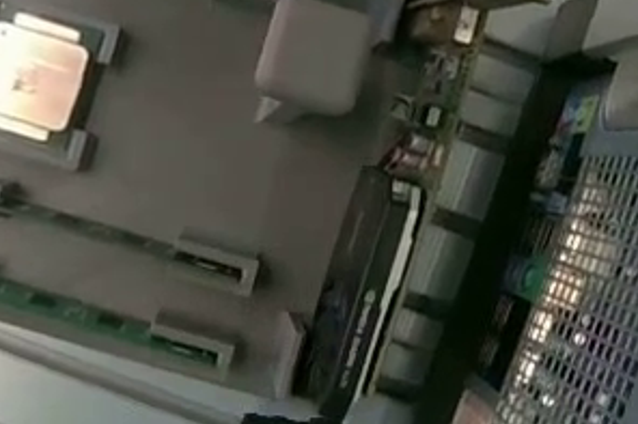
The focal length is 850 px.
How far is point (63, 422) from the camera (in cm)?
37.3
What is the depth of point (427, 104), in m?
0.309
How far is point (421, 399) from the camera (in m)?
0.366
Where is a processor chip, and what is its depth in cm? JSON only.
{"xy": [26, 91], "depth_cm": 35.7}
